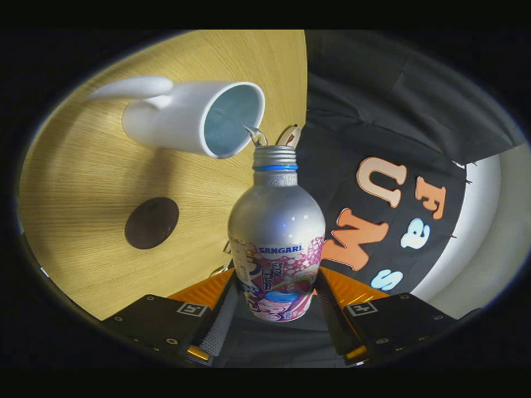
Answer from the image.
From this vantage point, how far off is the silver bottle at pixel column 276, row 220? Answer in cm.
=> About 10.0cm.
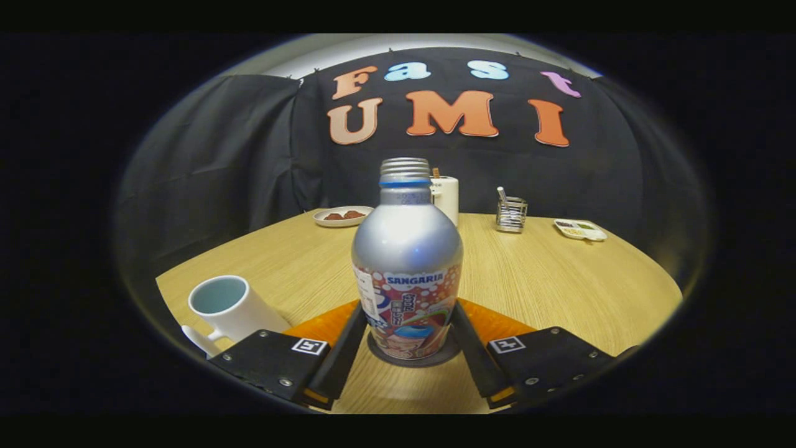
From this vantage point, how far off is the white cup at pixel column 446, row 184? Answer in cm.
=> About 53.3cm.
